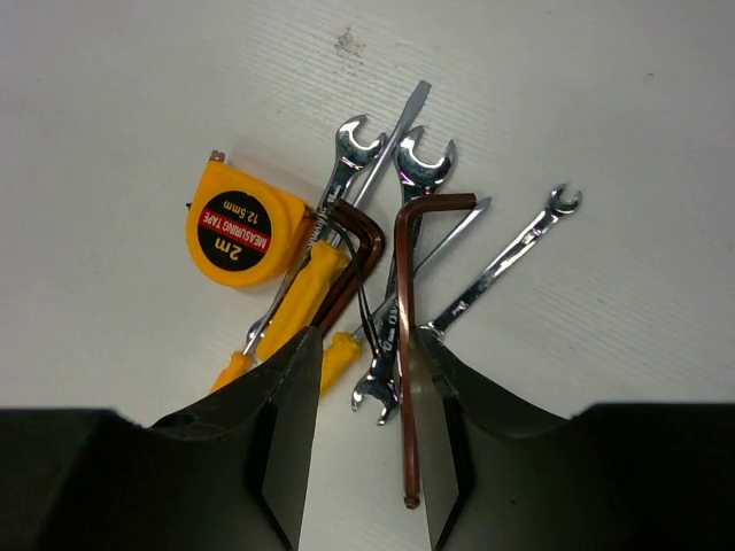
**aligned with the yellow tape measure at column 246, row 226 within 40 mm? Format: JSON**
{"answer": false}

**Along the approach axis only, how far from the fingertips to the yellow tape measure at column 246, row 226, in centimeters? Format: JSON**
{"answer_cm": 8.0}

